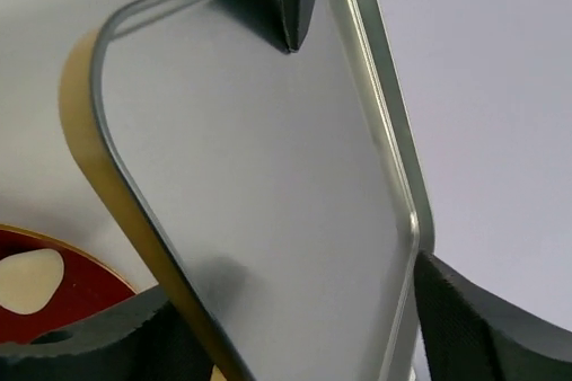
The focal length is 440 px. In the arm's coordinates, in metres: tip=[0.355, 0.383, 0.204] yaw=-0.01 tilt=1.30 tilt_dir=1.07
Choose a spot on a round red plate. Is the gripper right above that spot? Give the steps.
Round red plate: pixel (89, 290)
Where the gripper would land: (308, 255)
Offset right in the image ≈ 0.031 m (as if seen from straight overhead; perspective puts the point's pixel left of the landing spot)
Offset up in the image ≈ -0.019 m
Image right, in the arm's axes = (cos(yaw), sin(yaw)) = (cos(-0.01), sin(-0.01)) = (1.000, -0.010)
Image up, in the arm's axes = (-sin(yaw), cos(yaw)) = (0.010, 1.000)
Move = offset right × image right + offset up × image up = 0.031 × (1.000, -0.010) + (-0.019) × (0.010, 1.000) = (0.031, -0.019) m
Goal = tip + move = (0.355, 0.383) + (0.031, -0.019) = (0.386, 0.364) m
Distance to move = √(0.031² + (-0.019)²) = 0.036 m
Lined up (within 0.02 m)? 0.036 ≥ 0.02, so no
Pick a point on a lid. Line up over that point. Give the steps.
Lid: pixel (254, 166)
Where the gripper would land: (308, 255)
Offset right in the image ≈ -0.034 m
Offset up in the image ≈ 0.025 m
Image right, in the arm's axes = (cos(yaw), sin(yaw)) = (cos(-0.01), sin(-0.01)) = (1.000, -0.010)
Image up, in the arm's axes = (-sin(yaw), cos(yaw)) = (0.010, 1.000)
Move = offset right × image right + offset up × image up = -0.034 × (1.000, -0.010) + 0.025 × (0.010, 1.000) = (-0.034, 0.025) m
Goal = tip + move = (0.355, 0.383) + (-0.034, 0.025) = (0.321, 0.408) m
Distance to move = √((-0.034)² + 0.025²) = 0.042 m
Already lined up (within 0.02 m)? 0.042 ≥ 0.02, so no
